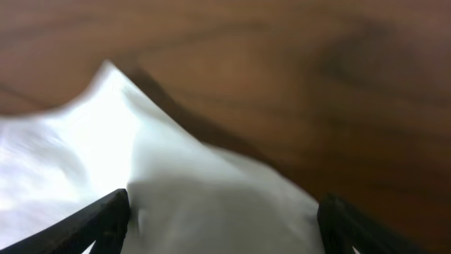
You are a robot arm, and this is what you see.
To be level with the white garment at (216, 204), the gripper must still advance 0.008 m.
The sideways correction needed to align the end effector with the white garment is 0.003 m left.
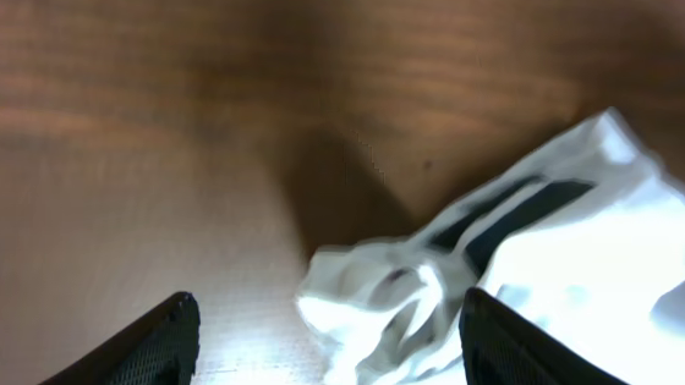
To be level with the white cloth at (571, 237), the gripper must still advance 0.065 m.
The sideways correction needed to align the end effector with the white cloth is 0.106 m right.
